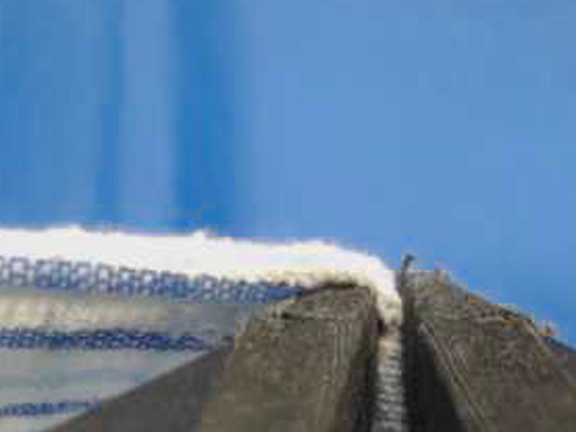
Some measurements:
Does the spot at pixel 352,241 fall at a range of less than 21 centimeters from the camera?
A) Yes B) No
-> B)
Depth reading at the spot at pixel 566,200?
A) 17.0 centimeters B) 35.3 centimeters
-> B)
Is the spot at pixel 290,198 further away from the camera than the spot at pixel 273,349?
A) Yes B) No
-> A)
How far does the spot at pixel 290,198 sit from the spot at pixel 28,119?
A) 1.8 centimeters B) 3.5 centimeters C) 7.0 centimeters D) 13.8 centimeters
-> C)
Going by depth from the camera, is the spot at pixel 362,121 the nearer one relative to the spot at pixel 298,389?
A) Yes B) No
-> B)
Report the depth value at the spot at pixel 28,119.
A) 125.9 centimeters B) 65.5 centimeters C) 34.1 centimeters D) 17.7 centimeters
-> C)
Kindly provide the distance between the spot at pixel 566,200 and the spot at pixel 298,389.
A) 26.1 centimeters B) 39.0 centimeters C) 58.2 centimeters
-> A)
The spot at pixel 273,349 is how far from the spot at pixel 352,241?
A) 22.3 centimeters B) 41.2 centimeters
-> A)
